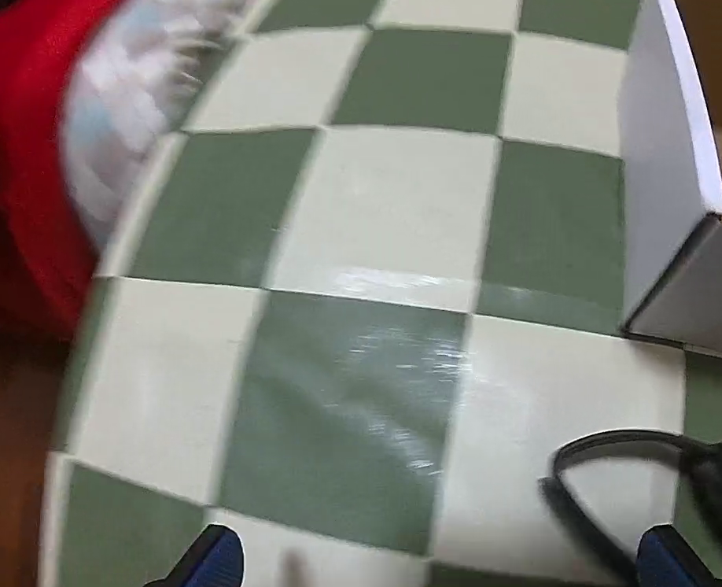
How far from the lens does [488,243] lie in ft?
0.546

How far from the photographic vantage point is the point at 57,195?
0.906 ft

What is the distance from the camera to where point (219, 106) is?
0.232m

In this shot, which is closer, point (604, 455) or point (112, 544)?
point (604, 455)

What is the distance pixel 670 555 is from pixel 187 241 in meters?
0.200

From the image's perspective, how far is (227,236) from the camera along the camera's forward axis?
0.193 metres

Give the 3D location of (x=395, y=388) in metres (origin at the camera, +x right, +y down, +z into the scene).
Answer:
(0.011, 0.030, 0.151)

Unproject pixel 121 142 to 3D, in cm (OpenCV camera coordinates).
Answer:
(-14.8, -9.8, 26.2)

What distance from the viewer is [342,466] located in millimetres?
145

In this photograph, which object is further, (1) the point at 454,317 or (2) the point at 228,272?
(2) the point at 228,272

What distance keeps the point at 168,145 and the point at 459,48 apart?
0.151m

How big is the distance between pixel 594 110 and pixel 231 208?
0.528 ft

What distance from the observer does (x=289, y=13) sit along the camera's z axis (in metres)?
0.261

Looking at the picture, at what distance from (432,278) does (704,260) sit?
0.295 feet

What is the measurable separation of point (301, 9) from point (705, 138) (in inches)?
9.90

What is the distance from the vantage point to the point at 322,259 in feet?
0.582

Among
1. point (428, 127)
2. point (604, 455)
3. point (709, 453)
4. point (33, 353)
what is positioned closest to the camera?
point (709, 453)

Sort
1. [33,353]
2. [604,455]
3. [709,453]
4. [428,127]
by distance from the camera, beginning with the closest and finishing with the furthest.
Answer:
[709,453], [604,455], [428,127], [33,353]

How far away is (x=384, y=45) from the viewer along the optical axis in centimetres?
22.7

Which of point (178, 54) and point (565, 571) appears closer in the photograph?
point (565, 571)

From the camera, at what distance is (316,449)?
0.149 metres

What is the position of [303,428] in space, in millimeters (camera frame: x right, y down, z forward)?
(-19, 43, 152)

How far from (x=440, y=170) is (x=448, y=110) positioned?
3.5 cm
